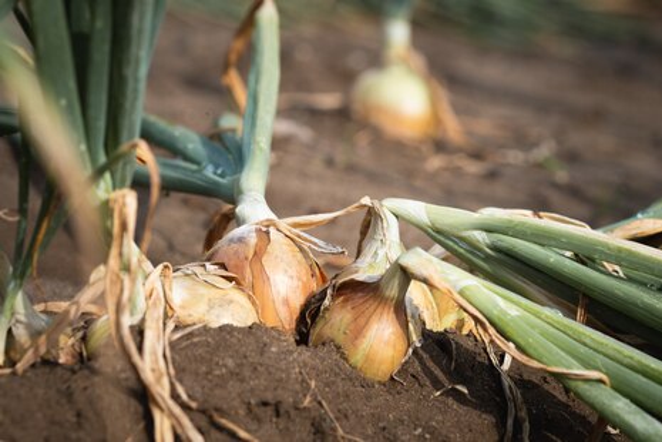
Operator: Can u tell how long the onion bulb at (369,304) is
[centimetres] Roughly is fine.
Robot: 12
Operator: Quick check: width of the onion neck at (252,208) in centimetres? Roughly is fine.
Robot: 3
Operator: How far does the camera sit from the onion neck at (252,208) in centimetres? Roughly is fine.
Robot: 103
Operator: Tell me the distance between the camera and the onion at (271,271). [centimetres] Roughly is fine.
Robot: 98
